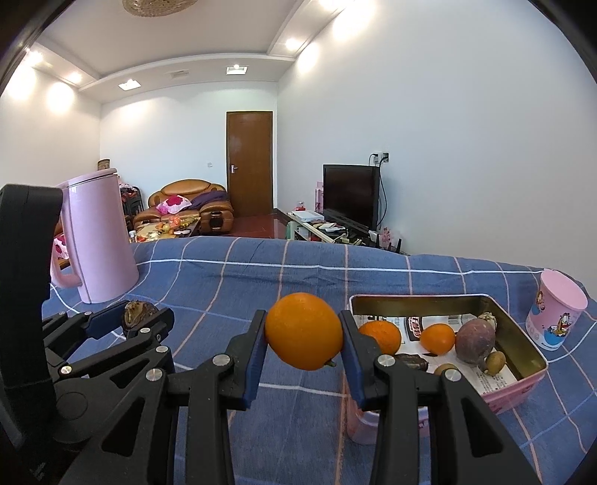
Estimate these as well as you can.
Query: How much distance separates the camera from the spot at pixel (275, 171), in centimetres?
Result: 418.8
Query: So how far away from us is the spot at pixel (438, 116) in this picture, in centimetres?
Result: 95.1
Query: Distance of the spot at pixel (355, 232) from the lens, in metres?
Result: 1.647
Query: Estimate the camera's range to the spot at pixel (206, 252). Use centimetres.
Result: 35.4
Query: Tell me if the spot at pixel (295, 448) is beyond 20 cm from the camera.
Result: No
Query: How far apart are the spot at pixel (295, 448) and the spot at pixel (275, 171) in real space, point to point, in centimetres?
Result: 446.7
